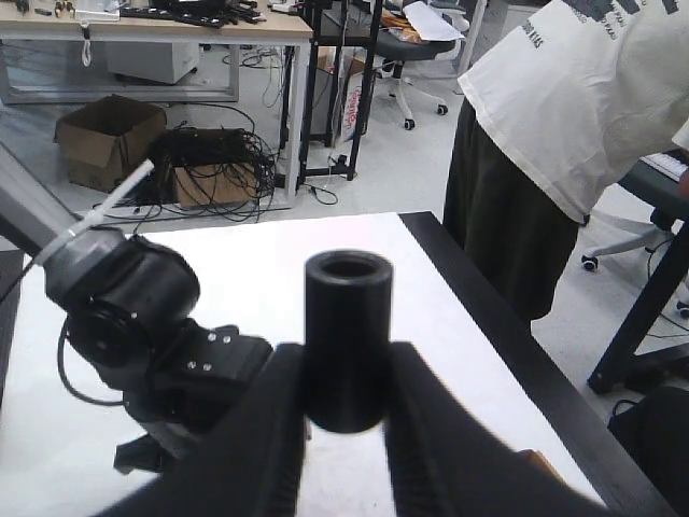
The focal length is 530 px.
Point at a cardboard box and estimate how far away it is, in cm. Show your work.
Pixel: (103, 139)
Edge pixels: (69, 163), (165, 114)
Apparent size = sqrt((165 - 69)**2 + (163 - 114)**2) = 108 px
Actual size ~ 41.6 cm
Depth = focal length * actual size / apparent size = 530 * 41.6 / 108 = 204.1 cm
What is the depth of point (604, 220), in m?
2.41
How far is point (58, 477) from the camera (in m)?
0.51
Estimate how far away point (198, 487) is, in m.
0.07
